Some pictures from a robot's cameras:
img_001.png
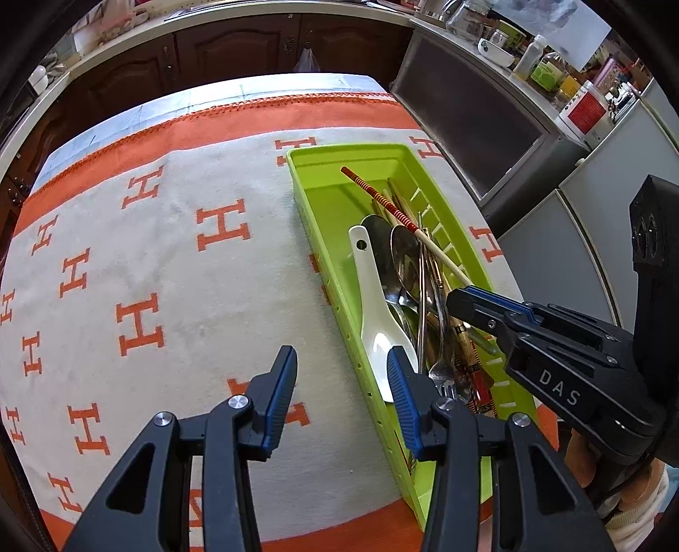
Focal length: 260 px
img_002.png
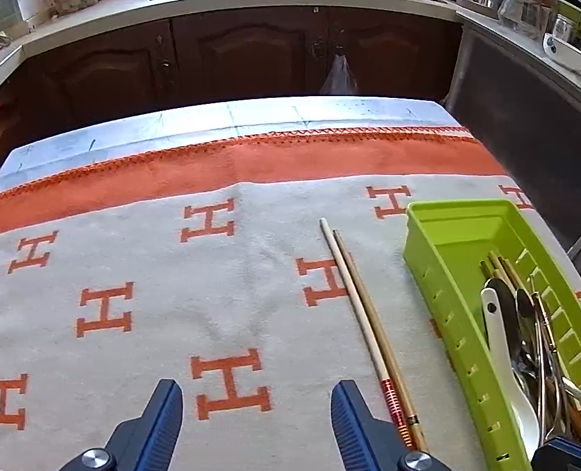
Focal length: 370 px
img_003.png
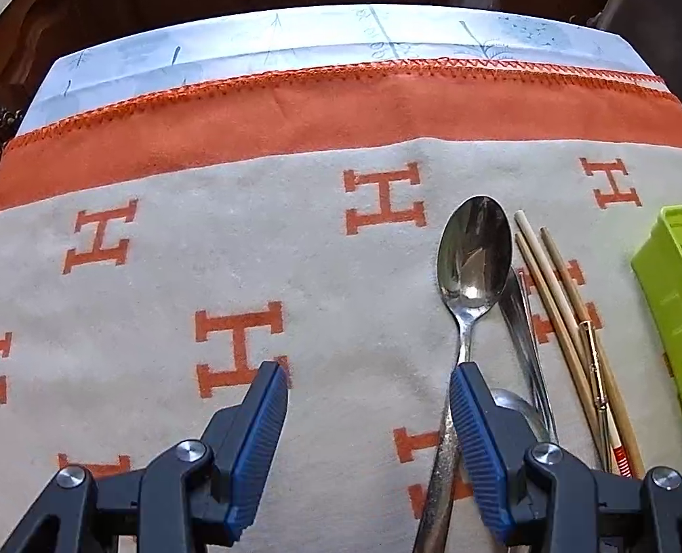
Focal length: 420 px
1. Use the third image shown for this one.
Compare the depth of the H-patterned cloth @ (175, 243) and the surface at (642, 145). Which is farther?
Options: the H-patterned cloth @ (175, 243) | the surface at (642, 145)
the surface at (642, 145)
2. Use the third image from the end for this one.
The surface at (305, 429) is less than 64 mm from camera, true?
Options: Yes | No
No
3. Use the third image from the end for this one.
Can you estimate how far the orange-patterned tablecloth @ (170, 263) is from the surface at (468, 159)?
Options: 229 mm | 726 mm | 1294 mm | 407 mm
726 mm
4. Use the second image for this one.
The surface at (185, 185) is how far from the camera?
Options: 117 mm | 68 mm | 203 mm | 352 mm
352 mm
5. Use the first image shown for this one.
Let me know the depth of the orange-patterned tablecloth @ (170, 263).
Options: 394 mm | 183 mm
183 mm
